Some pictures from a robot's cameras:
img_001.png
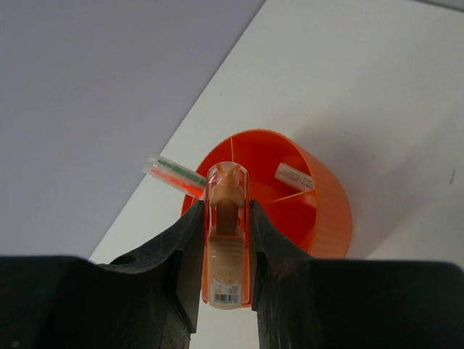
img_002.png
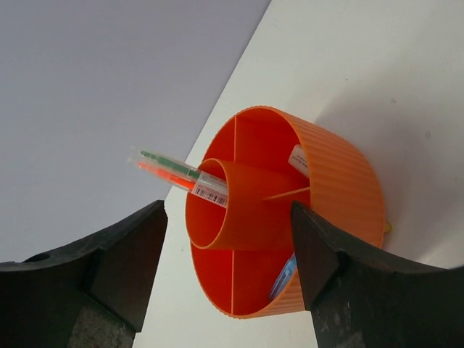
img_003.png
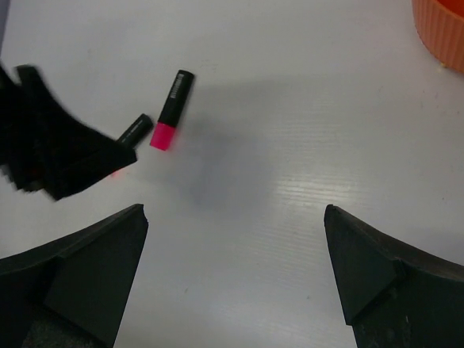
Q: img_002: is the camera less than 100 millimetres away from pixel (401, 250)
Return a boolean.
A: false
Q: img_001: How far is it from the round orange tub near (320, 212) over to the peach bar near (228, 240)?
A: approximately 79 millimetres
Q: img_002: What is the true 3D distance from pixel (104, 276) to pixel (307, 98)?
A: approximately 269 millimetres
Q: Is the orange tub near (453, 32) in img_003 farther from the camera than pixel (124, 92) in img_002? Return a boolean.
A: false
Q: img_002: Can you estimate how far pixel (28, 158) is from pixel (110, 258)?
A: approximately 469 millimetres
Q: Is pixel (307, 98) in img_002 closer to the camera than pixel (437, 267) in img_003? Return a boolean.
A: false
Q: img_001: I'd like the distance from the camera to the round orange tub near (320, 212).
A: approximately 196 millimetres
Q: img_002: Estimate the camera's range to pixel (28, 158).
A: approximately 448 millimetres
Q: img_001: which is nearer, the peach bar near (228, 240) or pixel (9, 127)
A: the peach bar near (228, 240)
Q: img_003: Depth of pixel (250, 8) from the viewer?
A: approximately 369 millimetres
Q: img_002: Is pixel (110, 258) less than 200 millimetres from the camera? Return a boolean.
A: true
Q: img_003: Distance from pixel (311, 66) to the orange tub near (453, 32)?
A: approximately 143 millimetres
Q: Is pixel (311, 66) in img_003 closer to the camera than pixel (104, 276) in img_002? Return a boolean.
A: false
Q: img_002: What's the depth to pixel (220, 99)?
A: approximately 473 millimetres
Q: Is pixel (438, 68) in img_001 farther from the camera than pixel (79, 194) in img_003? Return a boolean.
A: false
